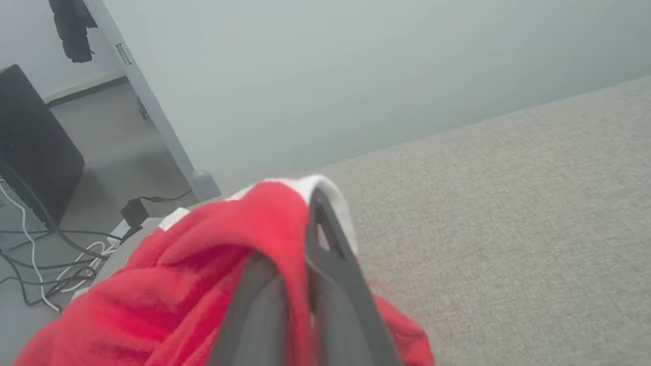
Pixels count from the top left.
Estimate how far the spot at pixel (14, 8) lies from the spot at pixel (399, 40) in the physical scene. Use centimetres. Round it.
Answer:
272
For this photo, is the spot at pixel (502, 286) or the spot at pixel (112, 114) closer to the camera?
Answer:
spot at pixel (502, 286)
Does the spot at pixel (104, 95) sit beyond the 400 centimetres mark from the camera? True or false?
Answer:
false
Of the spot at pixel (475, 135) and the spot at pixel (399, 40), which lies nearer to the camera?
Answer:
spot at pixel (475, 135)
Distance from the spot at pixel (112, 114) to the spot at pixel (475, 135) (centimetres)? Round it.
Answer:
224
